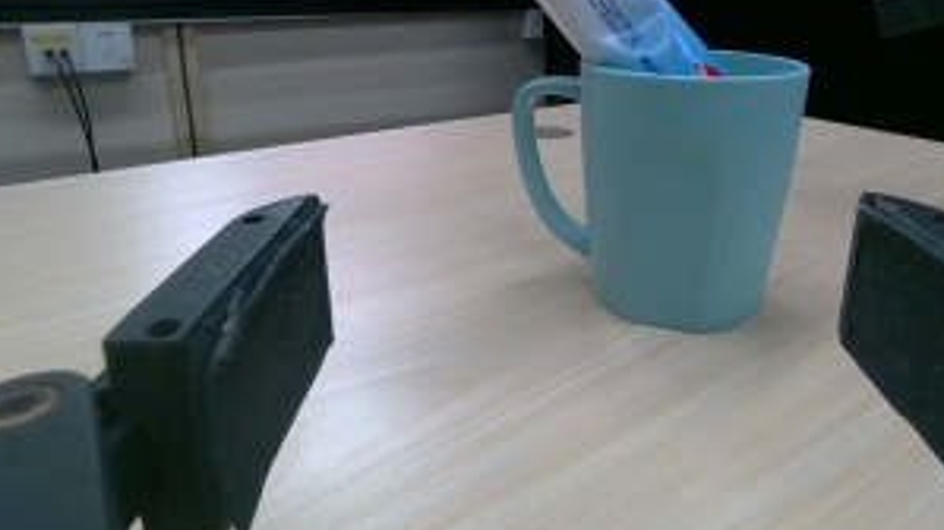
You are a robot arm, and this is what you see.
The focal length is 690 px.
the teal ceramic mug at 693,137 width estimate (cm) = 11.3
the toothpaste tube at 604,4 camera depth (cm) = 26.1
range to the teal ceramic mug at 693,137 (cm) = 24.1
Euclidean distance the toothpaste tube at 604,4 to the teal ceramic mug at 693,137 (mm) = 63
